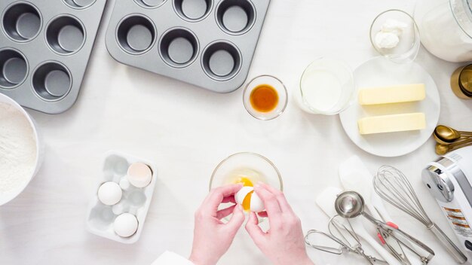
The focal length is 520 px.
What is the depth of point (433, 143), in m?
0.937
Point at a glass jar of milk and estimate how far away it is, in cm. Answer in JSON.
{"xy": [326, 87], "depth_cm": 91.4}
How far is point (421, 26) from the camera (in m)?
0.915
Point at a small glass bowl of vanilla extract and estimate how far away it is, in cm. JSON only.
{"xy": [265, 97], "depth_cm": 92.8}
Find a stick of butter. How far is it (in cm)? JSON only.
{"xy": [392, 123], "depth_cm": 90.6}
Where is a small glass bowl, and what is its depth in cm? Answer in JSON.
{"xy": [246, 169], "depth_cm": 91.8}
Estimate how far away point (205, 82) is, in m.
0.911
